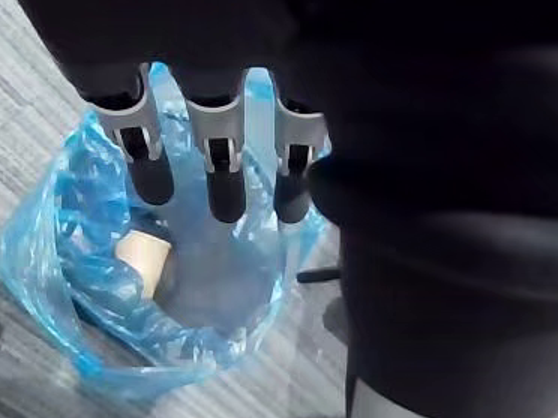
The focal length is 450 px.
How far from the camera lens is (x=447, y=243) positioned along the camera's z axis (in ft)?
0.186

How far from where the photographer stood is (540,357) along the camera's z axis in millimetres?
61

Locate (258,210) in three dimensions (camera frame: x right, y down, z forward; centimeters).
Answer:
(-2.1, 0.3, 46.4)

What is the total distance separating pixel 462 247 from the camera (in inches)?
2.20

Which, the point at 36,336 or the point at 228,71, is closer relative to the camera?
the point at 228,71

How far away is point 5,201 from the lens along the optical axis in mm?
530

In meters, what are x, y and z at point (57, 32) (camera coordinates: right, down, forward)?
(-0.040, -0.032, 0.093)

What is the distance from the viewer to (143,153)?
0.537 ft

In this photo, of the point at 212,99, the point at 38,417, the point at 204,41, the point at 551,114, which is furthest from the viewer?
the point at 38,417

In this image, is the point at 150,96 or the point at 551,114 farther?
the point at 150,96

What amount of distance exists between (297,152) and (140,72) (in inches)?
2.77

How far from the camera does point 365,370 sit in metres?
0.075

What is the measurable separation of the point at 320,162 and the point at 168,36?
36 millimetres

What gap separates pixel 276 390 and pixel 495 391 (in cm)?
66.3

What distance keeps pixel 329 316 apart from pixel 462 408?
702mm

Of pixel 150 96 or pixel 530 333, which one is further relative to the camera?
pixel 150 96

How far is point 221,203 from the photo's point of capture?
195mm

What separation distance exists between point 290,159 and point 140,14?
0.297ft

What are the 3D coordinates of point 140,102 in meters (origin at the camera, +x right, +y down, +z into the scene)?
(-0.038, -0.028, 0.134)

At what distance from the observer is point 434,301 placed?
0.062 meters

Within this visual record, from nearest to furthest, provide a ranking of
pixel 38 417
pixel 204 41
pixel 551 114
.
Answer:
pixel 551 114 < pixel 204 41 < pixel 38 417

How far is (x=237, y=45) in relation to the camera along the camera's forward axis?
83 mm
